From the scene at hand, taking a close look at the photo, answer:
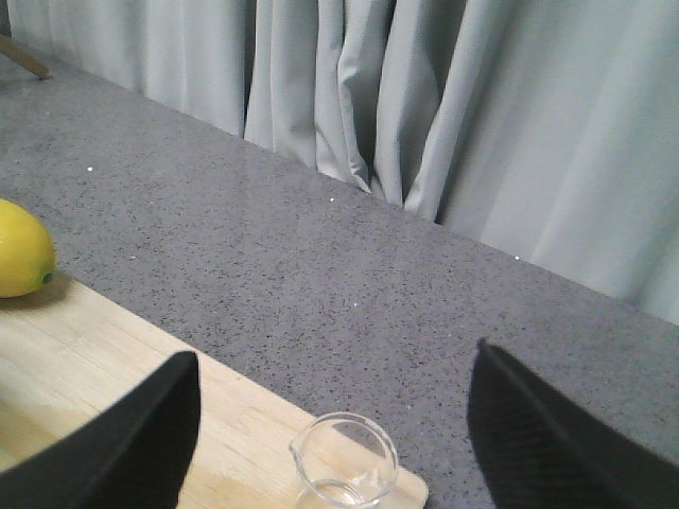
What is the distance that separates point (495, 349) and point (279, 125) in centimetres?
57.8

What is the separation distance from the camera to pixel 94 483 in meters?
0.07

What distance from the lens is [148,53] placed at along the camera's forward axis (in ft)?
2.47

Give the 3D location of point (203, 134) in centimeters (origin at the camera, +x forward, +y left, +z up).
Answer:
(69.5, 18.7, 14.5)

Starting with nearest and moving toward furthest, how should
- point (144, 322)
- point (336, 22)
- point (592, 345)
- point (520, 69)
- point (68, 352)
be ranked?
point (68, 352) < point (144, 322) < point (592, 345) < point (520, 69) < point (336, 22)

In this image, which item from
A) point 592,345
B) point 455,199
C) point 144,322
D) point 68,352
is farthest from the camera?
point 455,199

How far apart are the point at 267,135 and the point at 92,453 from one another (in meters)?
0.63

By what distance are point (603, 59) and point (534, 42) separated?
63 mm

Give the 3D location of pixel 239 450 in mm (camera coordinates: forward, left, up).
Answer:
(303, 60, -120)

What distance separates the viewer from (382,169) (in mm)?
601

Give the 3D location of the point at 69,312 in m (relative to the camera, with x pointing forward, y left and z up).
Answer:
(0.371, 0.194, -0.049)

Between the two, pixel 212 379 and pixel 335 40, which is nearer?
pixel 212 379

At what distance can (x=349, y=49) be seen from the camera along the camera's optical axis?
0.54m

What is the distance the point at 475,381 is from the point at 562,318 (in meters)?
0.41

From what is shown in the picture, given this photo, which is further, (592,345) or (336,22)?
(336,22)

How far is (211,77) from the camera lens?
2.257ft

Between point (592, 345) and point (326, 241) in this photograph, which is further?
point (326, 241)

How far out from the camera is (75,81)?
77.5 centimetres

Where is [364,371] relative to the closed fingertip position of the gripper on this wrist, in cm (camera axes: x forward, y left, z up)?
(27.6, -1.5, -6.5)

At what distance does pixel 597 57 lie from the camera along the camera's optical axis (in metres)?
0.46

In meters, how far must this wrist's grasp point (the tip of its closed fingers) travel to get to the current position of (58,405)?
0.26

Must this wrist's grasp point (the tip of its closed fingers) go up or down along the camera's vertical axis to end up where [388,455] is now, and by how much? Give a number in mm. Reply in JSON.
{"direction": "down", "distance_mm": 70}

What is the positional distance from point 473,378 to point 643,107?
0.43 m

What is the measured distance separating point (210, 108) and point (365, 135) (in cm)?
24.3

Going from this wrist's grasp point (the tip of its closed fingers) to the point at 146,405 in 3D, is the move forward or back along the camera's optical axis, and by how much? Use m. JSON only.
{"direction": "back", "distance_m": 0.030}

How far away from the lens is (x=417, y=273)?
511 mm

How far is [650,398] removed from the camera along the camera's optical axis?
418 mm
